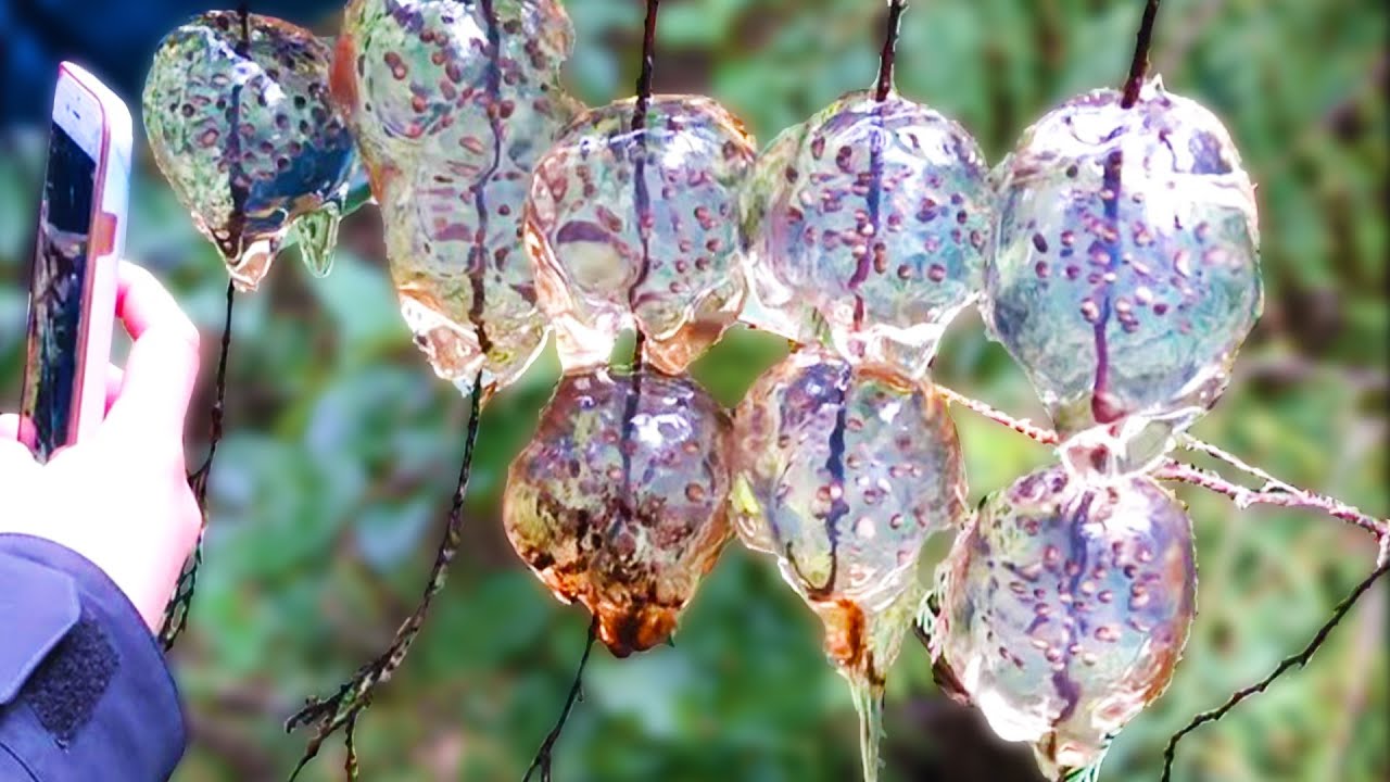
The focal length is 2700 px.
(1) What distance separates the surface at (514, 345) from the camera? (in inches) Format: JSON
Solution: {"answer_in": 38.0}
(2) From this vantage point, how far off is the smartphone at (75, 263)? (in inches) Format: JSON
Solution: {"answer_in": 38.8}
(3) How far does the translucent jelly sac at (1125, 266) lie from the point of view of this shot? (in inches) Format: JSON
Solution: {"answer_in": 32.8}
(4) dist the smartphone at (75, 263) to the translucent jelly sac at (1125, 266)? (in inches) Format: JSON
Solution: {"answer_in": 15.3}
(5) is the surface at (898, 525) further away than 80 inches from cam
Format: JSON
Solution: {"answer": false}
